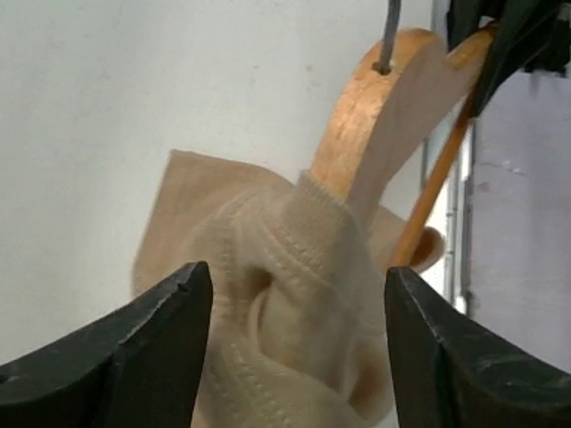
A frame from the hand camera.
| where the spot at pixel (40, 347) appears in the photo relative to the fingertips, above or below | below |
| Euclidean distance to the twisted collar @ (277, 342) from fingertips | 1.8 centimeters |
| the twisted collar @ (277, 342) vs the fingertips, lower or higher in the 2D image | lower |
